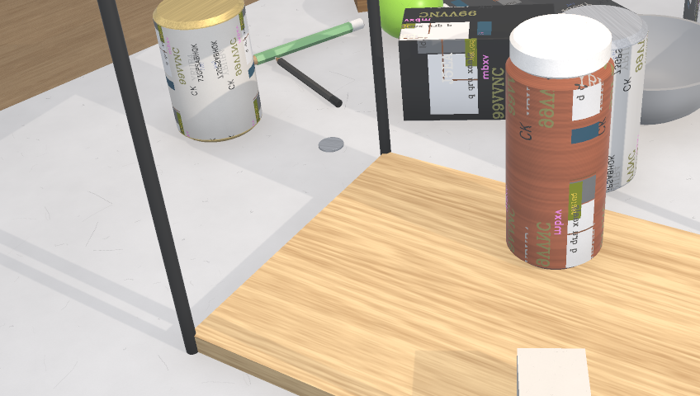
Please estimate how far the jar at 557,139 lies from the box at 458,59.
9.2 in

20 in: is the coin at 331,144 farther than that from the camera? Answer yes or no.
yes

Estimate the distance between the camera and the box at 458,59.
31.1 in

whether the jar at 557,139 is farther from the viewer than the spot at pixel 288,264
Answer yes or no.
no

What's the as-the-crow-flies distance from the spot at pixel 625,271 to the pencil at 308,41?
17.3 in

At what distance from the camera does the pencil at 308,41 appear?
37.6 in

